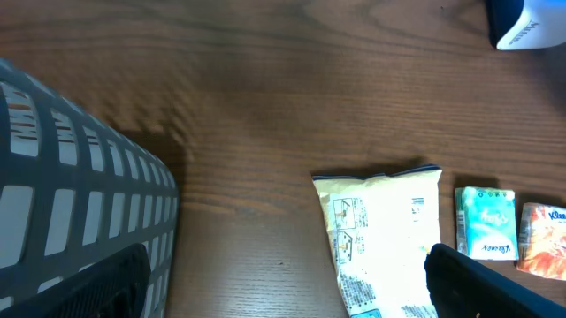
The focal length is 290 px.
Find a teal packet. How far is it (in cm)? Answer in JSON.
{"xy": [486, 230], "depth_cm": 29.1}
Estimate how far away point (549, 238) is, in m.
0.292
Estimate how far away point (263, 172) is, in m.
0.329
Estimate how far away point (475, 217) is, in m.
0.295
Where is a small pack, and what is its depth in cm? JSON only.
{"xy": [541, 261], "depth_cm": 29.2}
